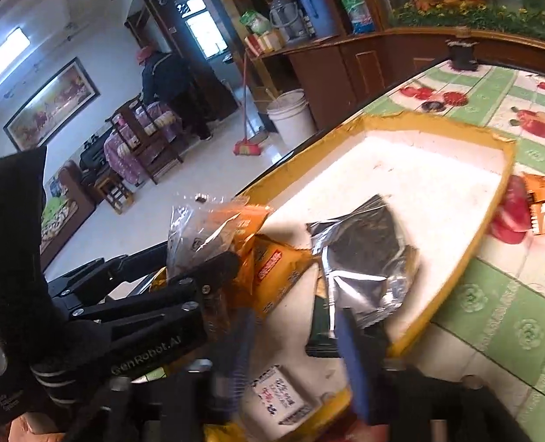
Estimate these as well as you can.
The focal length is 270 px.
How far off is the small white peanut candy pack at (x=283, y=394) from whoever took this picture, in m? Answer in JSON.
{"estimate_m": 0.127}
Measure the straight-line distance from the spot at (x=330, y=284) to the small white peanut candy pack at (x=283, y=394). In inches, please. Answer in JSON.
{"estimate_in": 2.8}
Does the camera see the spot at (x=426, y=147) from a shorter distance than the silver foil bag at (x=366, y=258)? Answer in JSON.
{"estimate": false}
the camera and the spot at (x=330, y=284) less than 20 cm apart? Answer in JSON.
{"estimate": true}
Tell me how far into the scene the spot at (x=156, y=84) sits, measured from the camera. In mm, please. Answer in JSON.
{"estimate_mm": 2696}
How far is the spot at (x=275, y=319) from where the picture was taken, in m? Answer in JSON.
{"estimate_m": 0.184}
